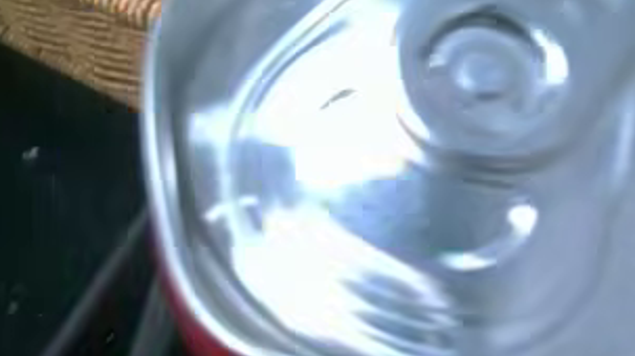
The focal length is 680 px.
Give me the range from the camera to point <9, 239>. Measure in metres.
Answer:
0.226 metres
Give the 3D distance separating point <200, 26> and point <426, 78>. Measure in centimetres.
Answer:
2.9 centimetres
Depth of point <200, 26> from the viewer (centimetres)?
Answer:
8.8 centimetres
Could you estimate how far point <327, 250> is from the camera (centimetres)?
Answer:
7.7 centimetres
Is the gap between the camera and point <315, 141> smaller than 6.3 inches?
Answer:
yes
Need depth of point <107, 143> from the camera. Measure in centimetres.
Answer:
23.9 centimetres
